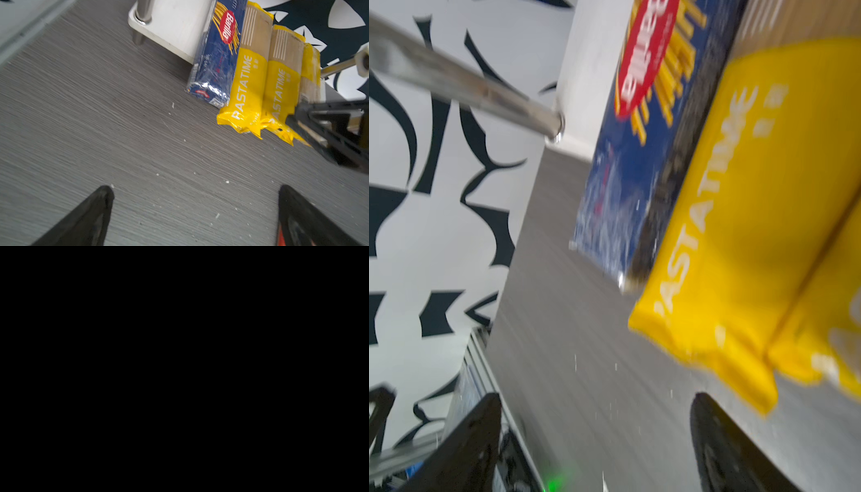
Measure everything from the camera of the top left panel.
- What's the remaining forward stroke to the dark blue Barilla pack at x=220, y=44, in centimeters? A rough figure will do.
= 24
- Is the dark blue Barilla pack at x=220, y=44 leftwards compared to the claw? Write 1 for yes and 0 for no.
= 0
